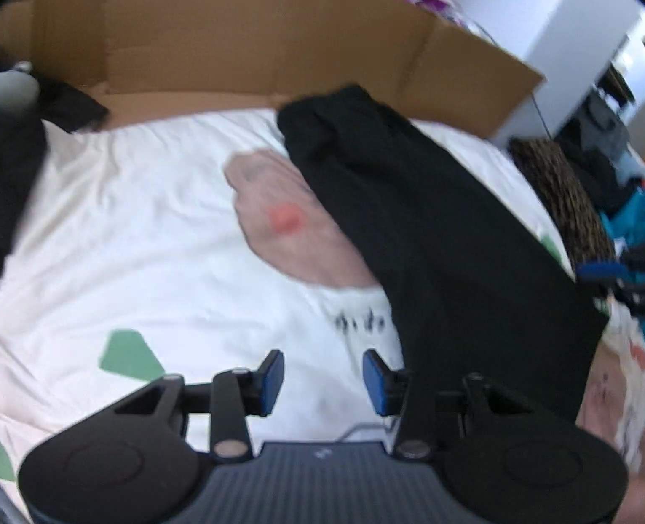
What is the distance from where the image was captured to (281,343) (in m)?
0.245

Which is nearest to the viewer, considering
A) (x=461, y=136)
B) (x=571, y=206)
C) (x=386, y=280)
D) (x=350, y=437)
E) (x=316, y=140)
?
(x=350, y=437)

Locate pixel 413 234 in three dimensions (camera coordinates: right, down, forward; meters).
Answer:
(0.094, -0.029, 0.318)

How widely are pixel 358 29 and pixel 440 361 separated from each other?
1.484 feet

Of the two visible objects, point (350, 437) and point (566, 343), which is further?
point (566, 343)

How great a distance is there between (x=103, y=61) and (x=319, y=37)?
0.349 m

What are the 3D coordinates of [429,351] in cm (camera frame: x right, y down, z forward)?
(9.4, 7.7, 25.4)

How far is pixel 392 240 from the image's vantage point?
301mm

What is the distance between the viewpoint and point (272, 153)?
352 millimetres

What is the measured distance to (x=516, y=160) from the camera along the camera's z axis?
1.656 ft

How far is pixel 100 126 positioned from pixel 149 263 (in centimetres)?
28.4

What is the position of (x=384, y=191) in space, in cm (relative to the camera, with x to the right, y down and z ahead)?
(6.9, -7.8, 33.7)

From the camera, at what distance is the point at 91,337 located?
0.198 metres

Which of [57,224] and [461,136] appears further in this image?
[461,136]

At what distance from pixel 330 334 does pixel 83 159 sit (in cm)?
33.4

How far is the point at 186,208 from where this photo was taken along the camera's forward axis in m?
0.286

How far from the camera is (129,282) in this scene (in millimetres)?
232

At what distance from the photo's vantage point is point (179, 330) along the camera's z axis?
227 mm

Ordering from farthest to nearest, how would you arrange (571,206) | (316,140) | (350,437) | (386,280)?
(571,206)
(316,140)
(386,280)
(350,437)

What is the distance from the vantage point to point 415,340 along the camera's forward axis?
10.04 inches

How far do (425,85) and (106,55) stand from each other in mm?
530

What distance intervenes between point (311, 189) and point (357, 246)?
8.0 centimetres

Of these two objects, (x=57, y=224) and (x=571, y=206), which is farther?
(x=571, y=206)
